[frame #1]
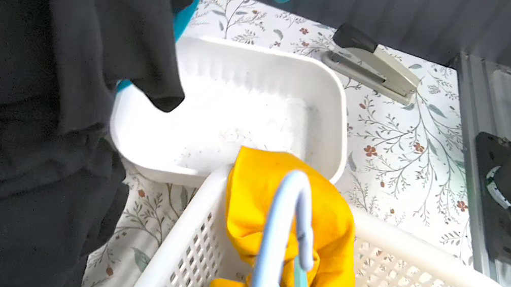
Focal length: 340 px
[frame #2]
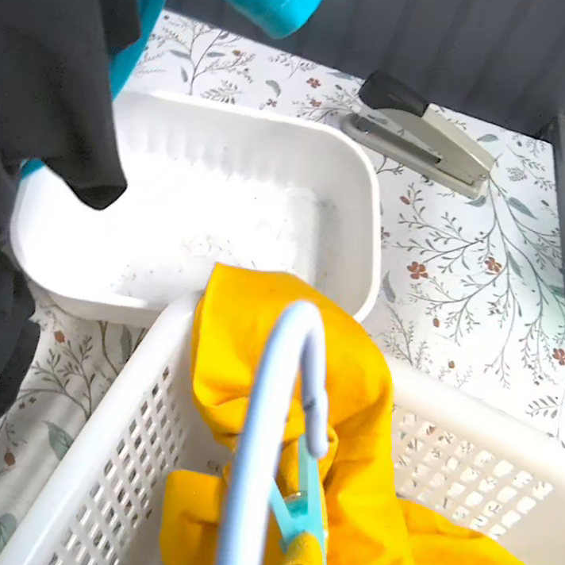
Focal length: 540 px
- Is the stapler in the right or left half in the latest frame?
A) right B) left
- A
